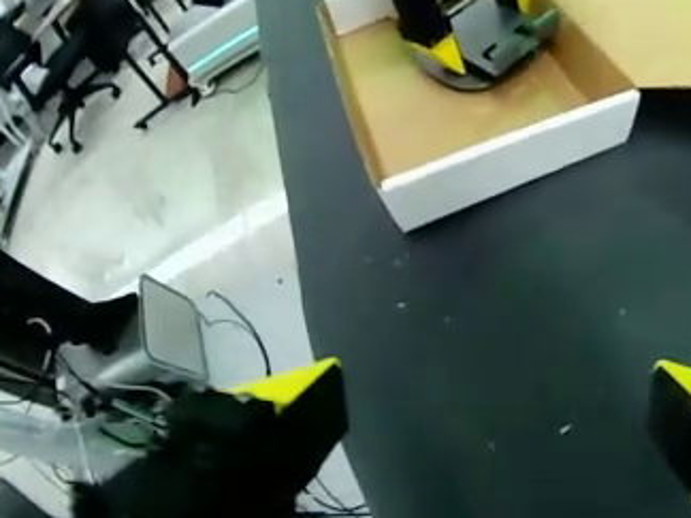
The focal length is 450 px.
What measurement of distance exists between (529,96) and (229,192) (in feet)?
4.268

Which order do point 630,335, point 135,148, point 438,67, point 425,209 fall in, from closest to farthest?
1. point 630,335
2. point 425,209
3. point 438,67
4. point 135,148

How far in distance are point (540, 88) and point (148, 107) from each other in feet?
7.156

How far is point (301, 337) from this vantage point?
104.3cm

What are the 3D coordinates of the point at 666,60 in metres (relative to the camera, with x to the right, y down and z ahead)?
(0.159, -0.101, 0.167)

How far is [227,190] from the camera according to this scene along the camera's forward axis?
1.450 meters

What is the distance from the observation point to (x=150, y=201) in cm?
164.0

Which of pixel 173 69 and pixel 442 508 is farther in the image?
pixel 173 69

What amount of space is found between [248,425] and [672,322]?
19.5 centimetres

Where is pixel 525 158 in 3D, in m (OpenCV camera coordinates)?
(0.091, -0.051, 0.210)

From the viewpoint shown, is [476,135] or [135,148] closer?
[476,135]

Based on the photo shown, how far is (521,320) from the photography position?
205mm

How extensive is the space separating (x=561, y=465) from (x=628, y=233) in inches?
4.87

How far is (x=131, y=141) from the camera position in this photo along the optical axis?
6.344ft

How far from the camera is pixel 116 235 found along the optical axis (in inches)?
65.83

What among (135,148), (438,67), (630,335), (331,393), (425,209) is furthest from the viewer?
(135,148)

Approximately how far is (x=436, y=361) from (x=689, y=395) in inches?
5.83

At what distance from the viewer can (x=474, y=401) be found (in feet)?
0.659

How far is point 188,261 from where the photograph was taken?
1.367 meters

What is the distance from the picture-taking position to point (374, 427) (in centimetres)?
21.7

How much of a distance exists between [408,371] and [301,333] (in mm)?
845

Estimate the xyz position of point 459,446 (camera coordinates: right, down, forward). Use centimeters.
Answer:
(4.8, 9.0, 19.6)
